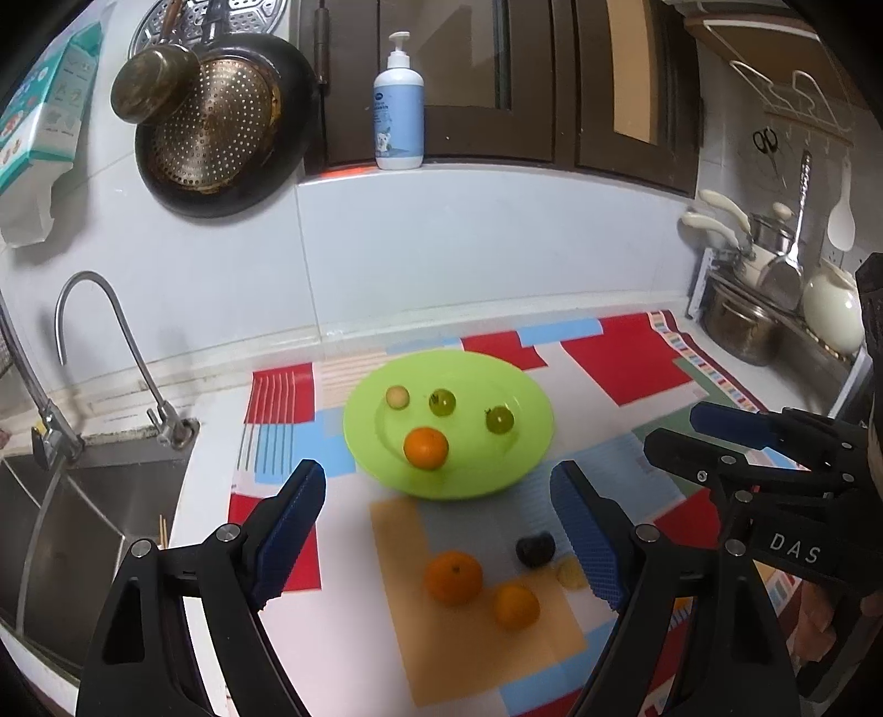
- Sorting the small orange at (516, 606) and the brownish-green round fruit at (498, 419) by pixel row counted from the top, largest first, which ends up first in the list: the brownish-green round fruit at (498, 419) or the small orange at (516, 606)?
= the small orange
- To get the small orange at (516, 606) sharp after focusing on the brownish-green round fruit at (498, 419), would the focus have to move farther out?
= no
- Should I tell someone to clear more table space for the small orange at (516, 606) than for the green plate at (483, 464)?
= no
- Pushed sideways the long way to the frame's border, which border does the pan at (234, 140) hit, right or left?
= right
